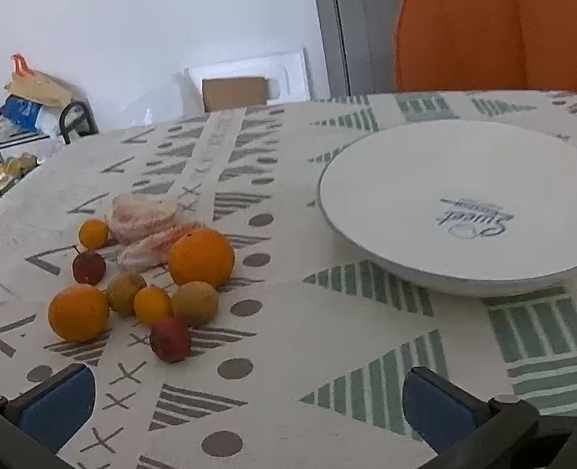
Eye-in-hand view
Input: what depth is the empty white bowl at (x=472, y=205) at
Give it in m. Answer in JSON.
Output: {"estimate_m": 0.326}
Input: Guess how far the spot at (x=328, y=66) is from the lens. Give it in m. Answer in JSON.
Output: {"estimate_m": 1.669}
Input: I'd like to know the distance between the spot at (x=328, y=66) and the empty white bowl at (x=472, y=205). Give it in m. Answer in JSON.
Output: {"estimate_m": 1.465}
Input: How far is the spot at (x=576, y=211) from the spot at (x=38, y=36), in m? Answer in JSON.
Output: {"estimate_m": 2.032}
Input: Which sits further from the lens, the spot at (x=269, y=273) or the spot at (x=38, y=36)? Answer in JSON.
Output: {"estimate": "spot at (x=38, y=36)"}
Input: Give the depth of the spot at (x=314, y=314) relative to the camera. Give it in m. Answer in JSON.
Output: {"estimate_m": 0.266}
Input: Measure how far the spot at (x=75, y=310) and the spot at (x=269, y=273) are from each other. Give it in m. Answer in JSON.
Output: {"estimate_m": 0.122}
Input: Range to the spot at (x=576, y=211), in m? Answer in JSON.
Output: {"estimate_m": 0.281}
